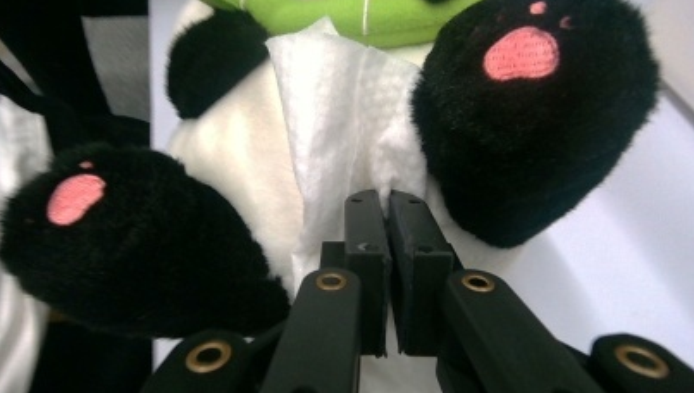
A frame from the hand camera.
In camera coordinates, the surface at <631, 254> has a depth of 185 millimeters.
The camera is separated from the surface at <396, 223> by 90 millimeters.
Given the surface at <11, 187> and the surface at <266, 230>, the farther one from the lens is the surface at <11, 187>.
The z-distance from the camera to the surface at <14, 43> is 393 millimeters.
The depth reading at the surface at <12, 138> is 271 millimeters.
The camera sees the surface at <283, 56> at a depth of 125 millimeters.
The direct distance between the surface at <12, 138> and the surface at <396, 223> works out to 318 millimeters.
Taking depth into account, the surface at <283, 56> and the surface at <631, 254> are 190 millimeters apart.
